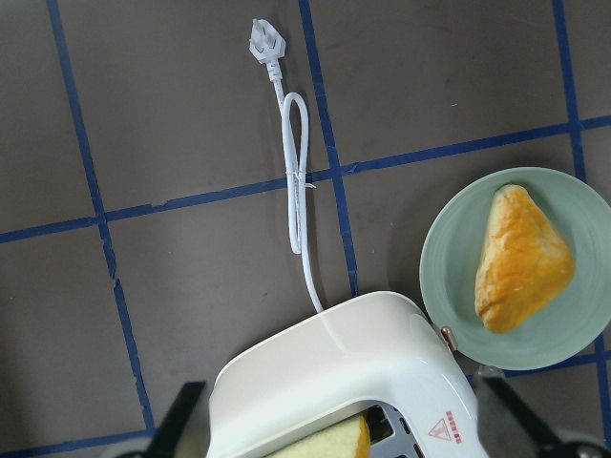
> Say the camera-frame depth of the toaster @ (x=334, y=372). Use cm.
31.6 cm
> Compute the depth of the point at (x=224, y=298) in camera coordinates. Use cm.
46.3 cm
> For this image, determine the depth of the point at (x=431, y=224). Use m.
0.420 m
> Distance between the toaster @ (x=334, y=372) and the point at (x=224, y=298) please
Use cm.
18.4 cm
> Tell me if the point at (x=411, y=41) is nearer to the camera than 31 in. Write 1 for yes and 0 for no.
1
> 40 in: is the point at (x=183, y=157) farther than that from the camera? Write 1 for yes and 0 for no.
0
